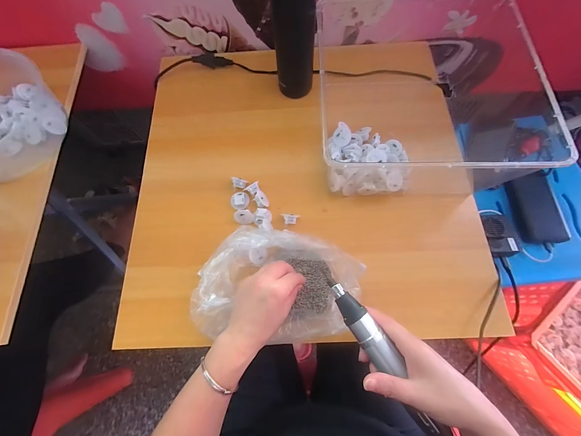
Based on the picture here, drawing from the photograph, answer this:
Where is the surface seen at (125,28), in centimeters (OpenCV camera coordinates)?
(-37.5, -43.2, 56.9)

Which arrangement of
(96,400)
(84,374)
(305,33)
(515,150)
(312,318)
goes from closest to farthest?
(312,318)
(305,33)
(515,150)
(96,400)
(84,374)

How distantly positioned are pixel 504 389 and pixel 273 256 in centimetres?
101.4

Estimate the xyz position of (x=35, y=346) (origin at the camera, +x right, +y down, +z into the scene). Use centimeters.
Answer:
(-53.6, 26.9, 52.5)

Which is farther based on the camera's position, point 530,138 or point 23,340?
point 530,138

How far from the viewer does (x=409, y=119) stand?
0.509 meters

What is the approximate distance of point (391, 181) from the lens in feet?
1.357

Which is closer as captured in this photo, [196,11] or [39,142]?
[39,142]

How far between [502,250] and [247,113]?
58.2cm

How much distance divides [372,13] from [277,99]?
0.924 ft

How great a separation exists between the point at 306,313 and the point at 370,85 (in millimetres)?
483

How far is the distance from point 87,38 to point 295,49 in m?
0.513

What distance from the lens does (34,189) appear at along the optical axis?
43.3 centimetres

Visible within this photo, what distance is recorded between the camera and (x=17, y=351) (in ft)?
1.574

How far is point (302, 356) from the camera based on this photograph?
2.512 feet

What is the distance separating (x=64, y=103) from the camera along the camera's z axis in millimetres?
513

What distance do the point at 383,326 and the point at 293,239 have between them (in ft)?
0.510

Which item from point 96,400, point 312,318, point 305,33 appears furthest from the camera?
point 96,400

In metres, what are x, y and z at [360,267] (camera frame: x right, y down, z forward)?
(0.098, 0.069, 0.348)

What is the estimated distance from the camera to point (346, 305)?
0.989 ft

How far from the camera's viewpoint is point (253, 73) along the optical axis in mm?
575

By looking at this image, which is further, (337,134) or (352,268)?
(337,134)

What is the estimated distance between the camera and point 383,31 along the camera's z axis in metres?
0.580
